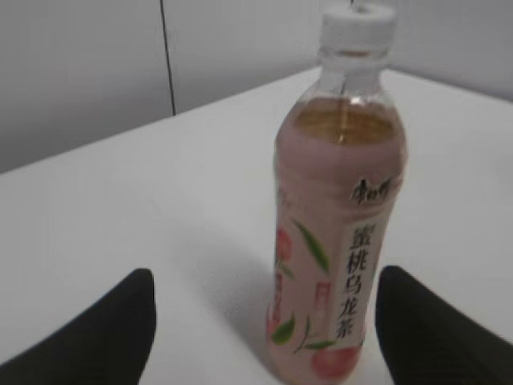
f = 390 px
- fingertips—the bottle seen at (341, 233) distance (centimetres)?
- 7.9 centimeters
